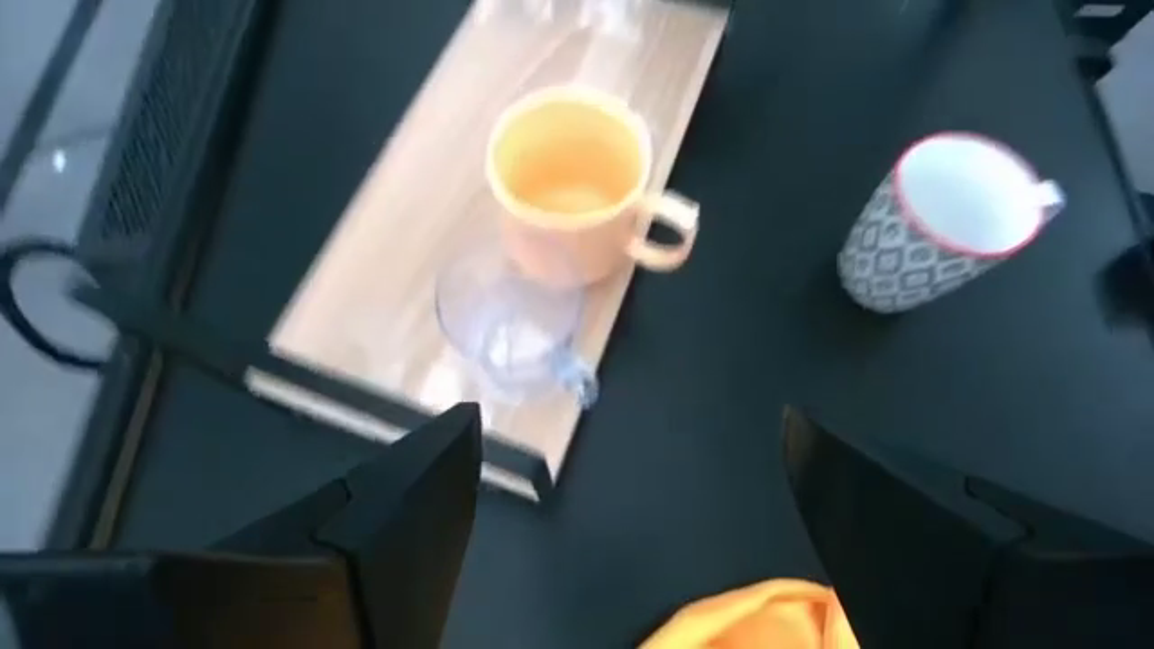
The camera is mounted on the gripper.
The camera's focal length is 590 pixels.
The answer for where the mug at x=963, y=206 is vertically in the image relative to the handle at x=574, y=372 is up.
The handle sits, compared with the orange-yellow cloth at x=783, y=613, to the left in the photo.
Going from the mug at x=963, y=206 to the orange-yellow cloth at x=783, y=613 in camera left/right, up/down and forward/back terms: 10.2 cm to the left, 23.2 cm down and 0.2 cm forward.
